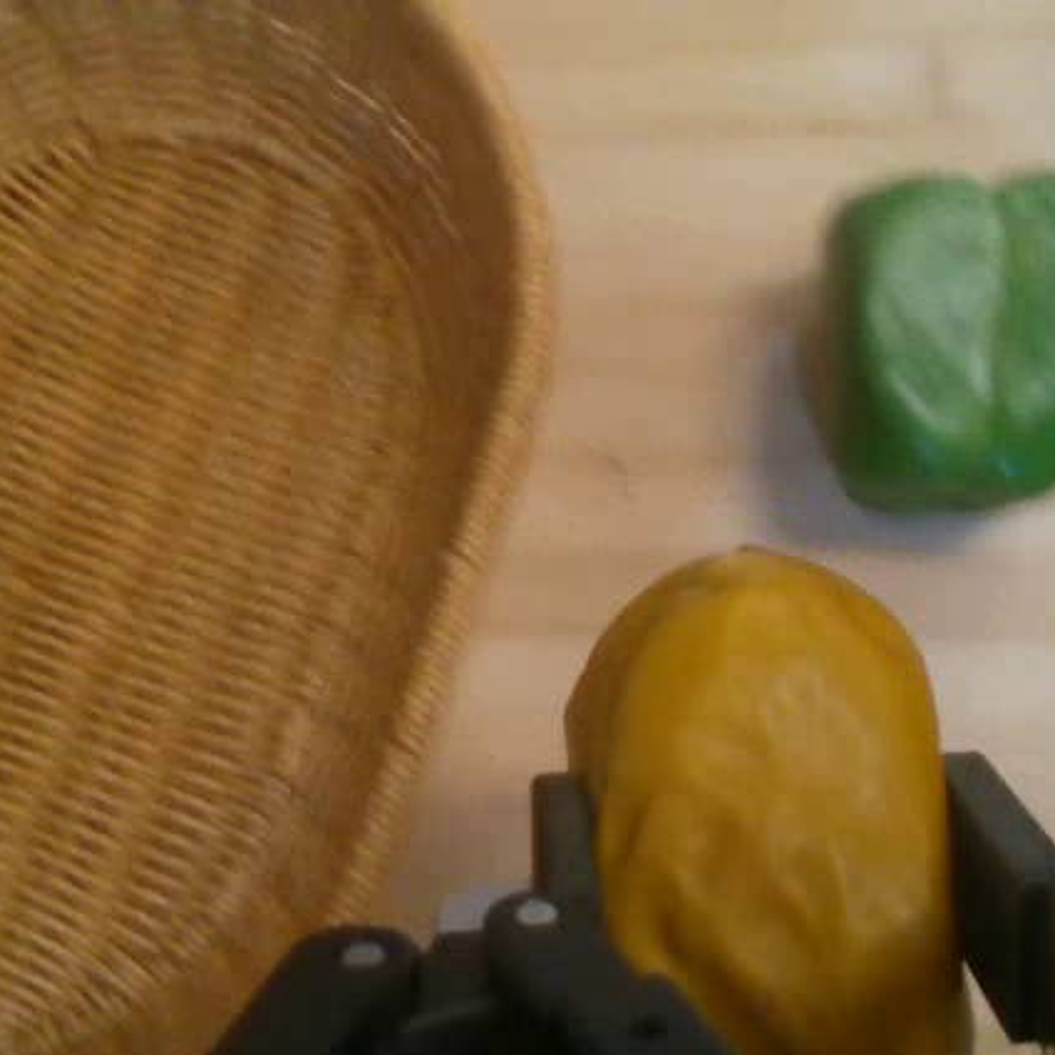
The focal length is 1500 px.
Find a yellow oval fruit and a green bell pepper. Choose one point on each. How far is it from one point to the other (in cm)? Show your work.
Yellow oval fruit: at (750, 713), depth ≈ 16.6 cm
Green bell pepper: at (971, 291), depth ≈ 34.2 cm
Difference across the image ≈ 11.4 cm
Depth difference = 34.2 − 16.6 = 17.6 cm
Total distance = √(difference across the image² + depth difference²) = √(11.4² + 17.6²) = 21.0 cm
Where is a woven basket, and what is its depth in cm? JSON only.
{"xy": [194, 261], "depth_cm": 43.1}
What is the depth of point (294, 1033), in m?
0.120
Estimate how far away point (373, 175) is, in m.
0.424
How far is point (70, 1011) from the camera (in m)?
0.394
